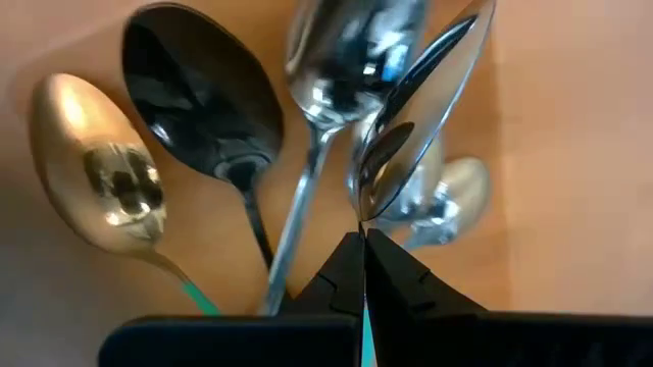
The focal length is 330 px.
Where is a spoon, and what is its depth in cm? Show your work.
Position in the image: (98, 173)
Opposite edges: (69, 224), (159, 182)
Apparent span = √((159 - 69)² + (224 - 182)²) = 99 px
True span ≈ 3.7 cm
Distance = focal length × true span / apparent span = 330 × 3.7 / 99 = 12.3 cm
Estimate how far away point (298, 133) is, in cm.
12.9
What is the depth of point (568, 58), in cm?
12.3
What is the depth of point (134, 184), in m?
0.12
